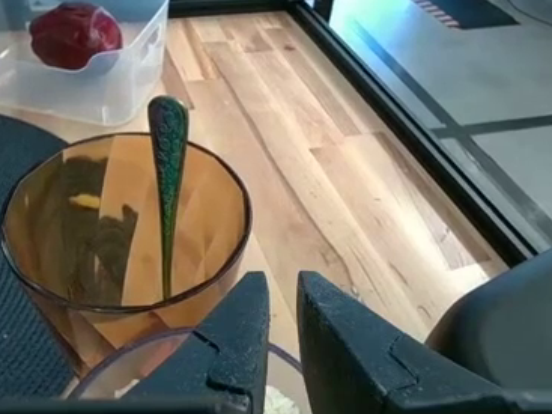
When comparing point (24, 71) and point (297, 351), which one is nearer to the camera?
point (297, 351)

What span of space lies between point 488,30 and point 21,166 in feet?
9.550

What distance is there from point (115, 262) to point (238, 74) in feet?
1.185

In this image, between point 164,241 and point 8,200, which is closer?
point 8,200

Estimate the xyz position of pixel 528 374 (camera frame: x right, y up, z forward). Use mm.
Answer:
(74, -49, 147)

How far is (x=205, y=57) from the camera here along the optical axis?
0.571m

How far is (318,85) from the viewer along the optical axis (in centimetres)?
55.7

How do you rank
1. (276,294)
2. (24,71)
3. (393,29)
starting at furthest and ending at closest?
(393,29), (24,71), (276,294)

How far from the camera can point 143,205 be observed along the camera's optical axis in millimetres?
226

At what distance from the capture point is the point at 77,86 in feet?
1.411

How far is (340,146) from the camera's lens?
48.1 cm

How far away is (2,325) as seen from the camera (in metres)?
0.302

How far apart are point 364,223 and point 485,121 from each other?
1958 mm

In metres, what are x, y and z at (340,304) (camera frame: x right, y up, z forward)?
(0.011, -0.017, 0.088)

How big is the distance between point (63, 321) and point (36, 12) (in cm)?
51.6

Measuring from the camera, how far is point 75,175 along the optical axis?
0.202m

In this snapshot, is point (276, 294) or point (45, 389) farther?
point (276, 294)

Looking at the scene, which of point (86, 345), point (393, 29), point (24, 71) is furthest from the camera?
point (393, 29)

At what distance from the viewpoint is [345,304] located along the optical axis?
88 millimetres

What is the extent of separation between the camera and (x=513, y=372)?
147 millimetres

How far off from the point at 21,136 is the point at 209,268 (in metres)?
0.300

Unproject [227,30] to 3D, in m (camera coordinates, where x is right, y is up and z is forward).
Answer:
(-0.062, 0.223, 0.624)

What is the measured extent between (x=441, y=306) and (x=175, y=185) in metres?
0.236
